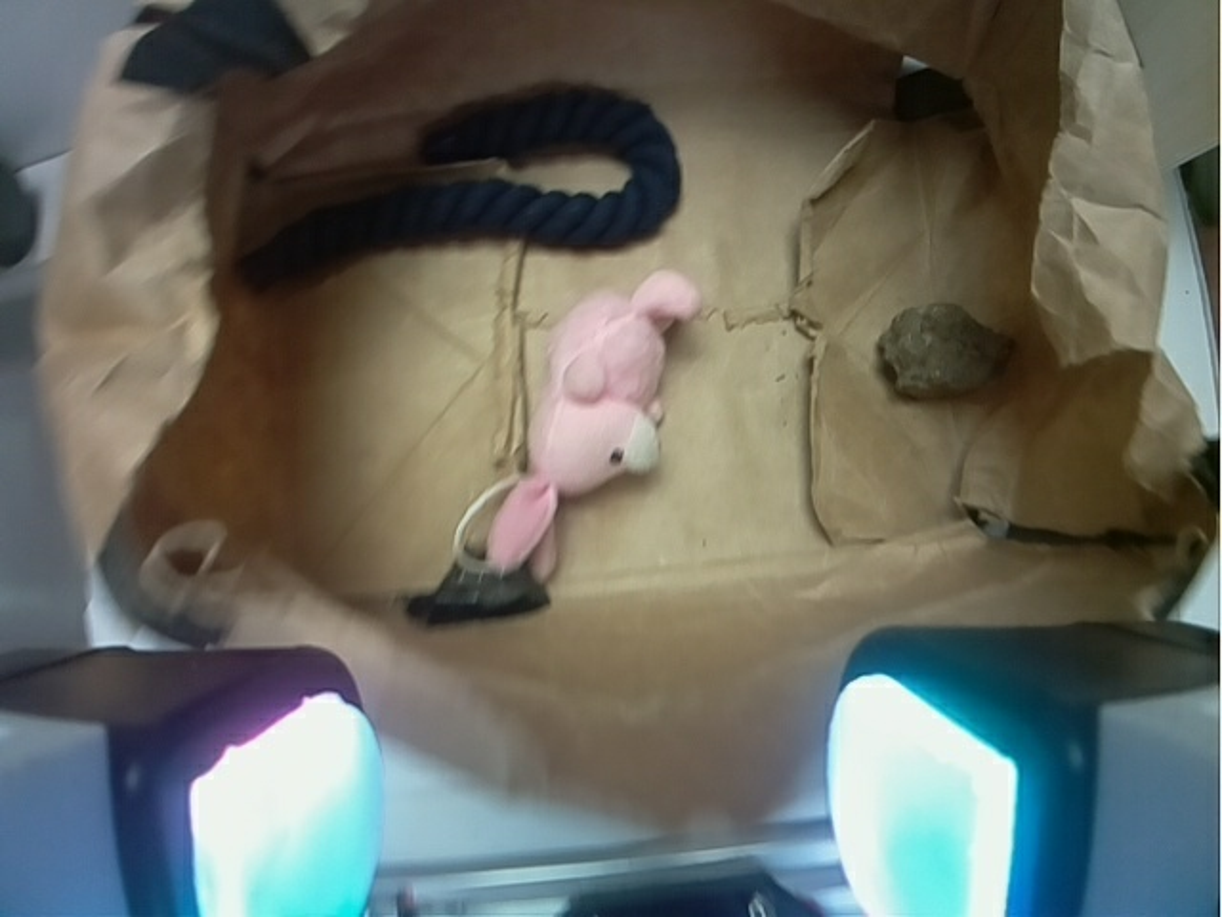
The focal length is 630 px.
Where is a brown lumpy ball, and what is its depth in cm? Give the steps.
Pixel: (940, 352)
Edges: (944, 304), (944, 398)
Span in pixels = 398 - 304 = 94 px
True span ~ 3.1 cm
Distance from the camera = focal length * true span / span in pixels = 630 * 3.1 / 94 = 20.8 cm
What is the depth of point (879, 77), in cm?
21.3
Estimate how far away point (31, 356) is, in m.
0.251
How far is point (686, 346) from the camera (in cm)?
22.6
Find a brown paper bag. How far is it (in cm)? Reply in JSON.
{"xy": [1068, 211], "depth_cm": 13.3}
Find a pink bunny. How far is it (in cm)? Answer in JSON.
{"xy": [594, 409], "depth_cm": 18.9}
